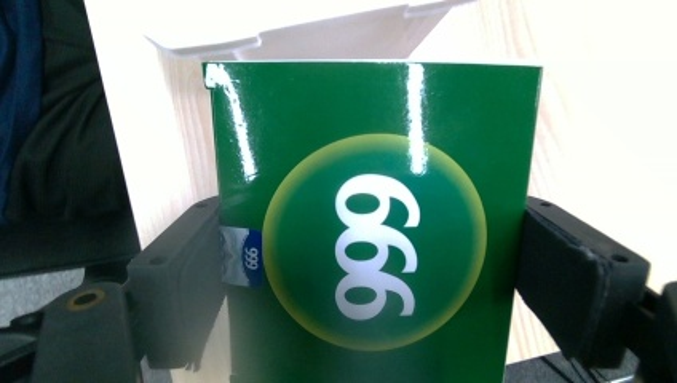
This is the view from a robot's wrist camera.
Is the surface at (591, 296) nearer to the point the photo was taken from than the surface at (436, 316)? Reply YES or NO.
YES

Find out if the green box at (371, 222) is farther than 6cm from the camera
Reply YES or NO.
YES

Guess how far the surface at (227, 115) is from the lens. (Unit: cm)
about 8.1cm

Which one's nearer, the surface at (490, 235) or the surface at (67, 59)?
the surface at (490, 235)

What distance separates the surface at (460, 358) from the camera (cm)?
about 9.2cm

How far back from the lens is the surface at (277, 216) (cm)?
about 8.4cm

